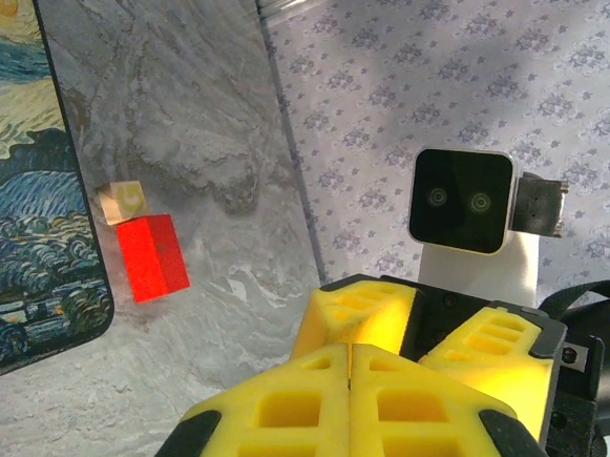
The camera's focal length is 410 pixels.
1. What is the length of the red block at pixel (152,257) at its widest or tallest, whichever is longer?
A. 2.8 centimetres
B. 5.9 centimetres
B
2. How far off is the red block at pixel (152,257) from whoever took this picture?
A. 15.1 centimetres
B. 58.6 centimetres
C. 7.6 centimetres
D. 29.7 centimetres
D
